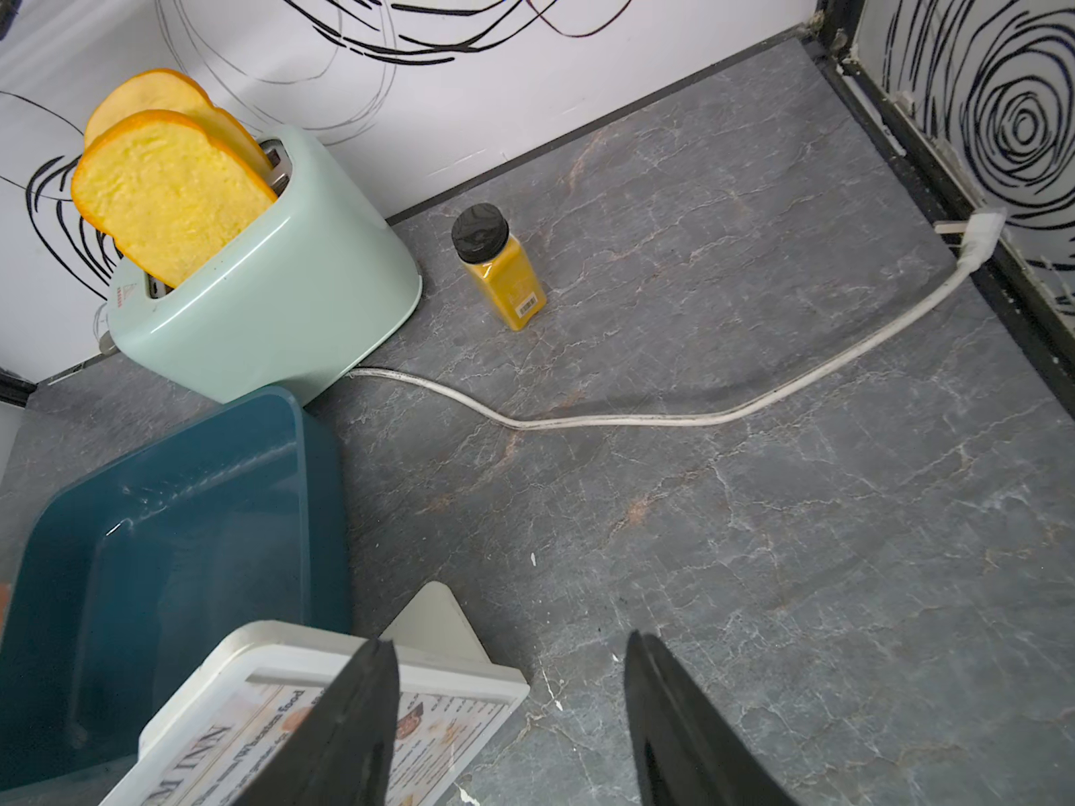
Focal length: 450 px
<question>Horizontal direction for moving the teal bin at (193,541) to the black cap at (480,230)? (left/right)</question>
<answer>Right.</answer>
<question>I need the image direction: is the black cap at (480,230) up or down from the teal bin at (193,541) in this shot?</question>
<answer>Up.</answer>
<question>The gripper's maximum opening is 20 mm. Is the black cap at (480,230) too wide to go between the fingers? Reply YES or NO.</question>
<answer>YES.</answer>
